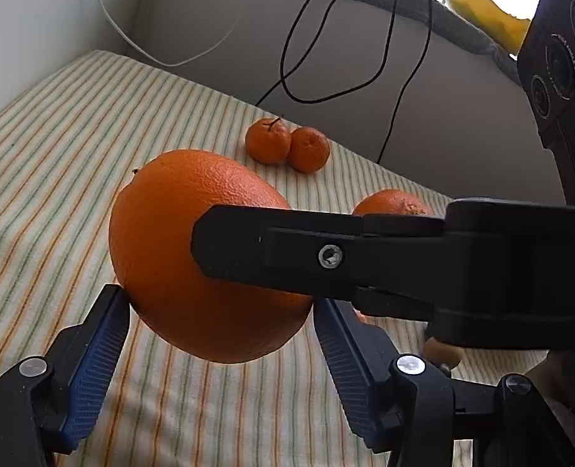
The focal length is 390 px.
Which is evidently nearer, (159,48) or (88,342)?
(88,342)

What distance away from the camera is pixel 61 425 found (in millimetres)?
59

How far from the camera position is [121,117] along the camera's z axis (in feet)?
0.885

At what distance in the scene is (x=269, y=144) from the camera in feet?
0.993

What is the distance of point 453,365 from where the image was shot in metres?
0.235

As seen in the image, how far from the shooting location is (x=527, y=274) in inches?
1.75

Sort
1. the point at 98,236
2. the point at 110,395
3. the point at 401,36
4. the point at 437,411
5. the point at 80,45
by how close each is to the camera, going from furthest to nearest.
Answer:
the point at 401,36
the point at 80,45
the point at 98,236
the point at 110,395
the point at 437,411

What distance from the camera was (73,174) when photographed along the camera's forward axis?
0.212m

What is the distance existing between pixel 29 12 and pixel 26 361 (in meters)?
0.249

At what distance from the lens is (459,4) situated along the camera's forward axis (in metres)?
0.499

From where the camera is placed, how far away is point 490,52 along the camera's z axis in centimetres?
45.3

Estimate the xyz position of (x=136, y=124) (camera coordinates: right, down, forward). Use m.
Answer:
(-0.116, -0.084, 0.274)

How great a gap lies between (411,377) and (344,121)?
0.505 metres

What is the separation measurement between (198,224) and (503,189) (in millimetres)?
681

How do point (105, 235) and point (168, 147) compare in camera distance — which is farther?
point (168, 147)

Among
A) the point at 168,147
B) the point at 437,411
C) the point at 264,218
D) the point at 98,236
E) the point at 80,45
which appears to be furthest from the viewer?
the point at 80,45

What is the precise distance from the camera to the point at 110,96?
11.13 inches

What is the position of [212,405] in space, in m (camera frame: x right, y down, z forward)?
(-0.032, 0.080, 0.163)

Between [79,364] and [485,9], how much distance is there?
0.618m

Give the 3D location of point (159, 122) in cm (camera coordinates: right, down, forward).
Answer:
(-10.2, -8.9, 28.9)

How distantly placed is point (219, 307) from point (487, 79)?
557 millimetres

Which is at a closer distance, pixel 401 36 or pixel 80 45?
pixel 80 45

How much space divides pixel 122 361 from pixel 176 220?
0.304ft
